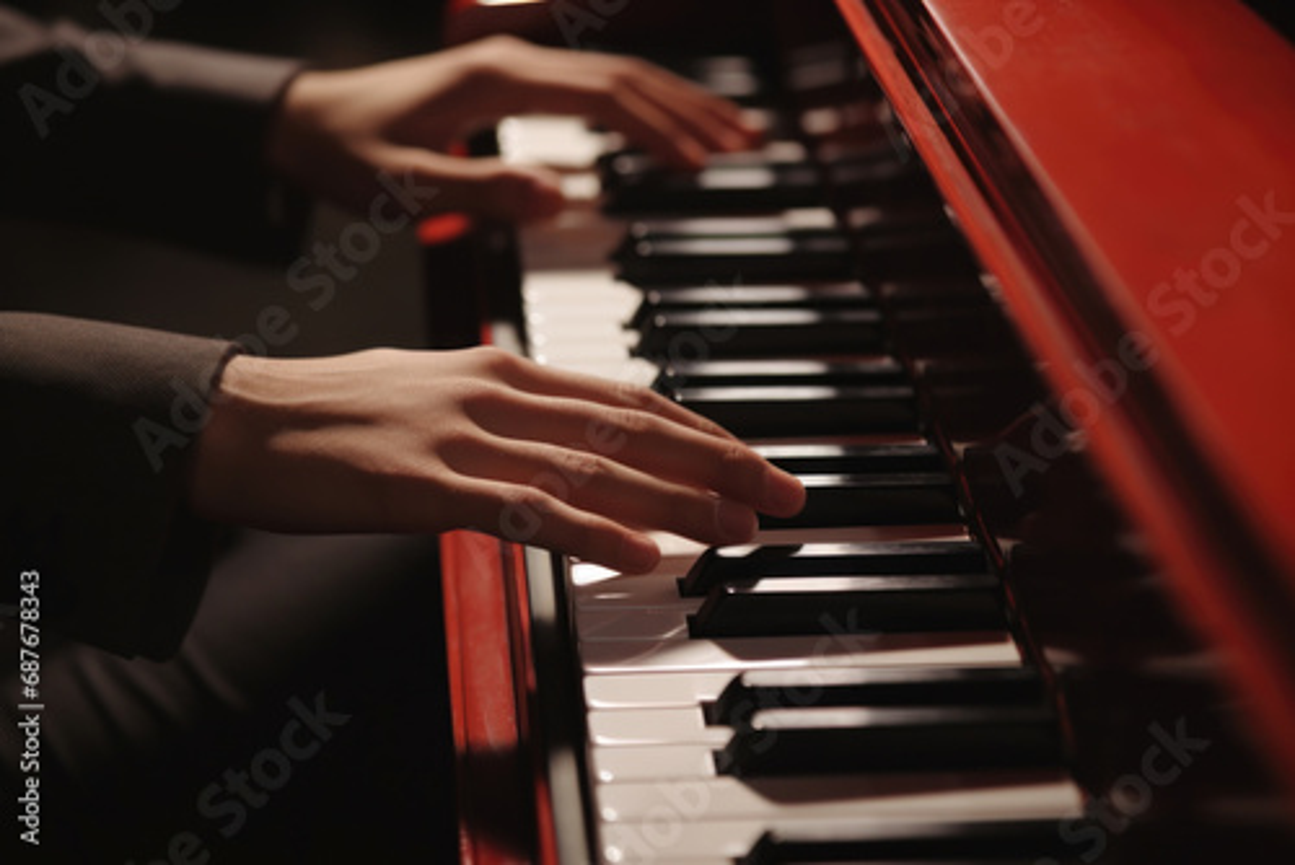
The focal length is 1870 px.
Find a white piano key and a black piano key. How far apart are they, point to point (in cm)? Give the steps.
White piano key: at (845, 796), depth ≈ 52.4 cm
Black piano key: at (892, 741), depth ≈ 53.0 cm
Difference in the image plane ≈ 2.0 cm
Depth difference = 53.0 − 52.4 = 0.6 cm
Total distance = √(difference in the image plane² + depth difference²) = √(2.0² + 0.6²) = 2.1 cm
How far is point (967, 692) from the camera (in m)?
0.54
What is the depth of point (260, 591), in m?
0.71
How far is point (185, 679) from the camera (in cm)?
67.9
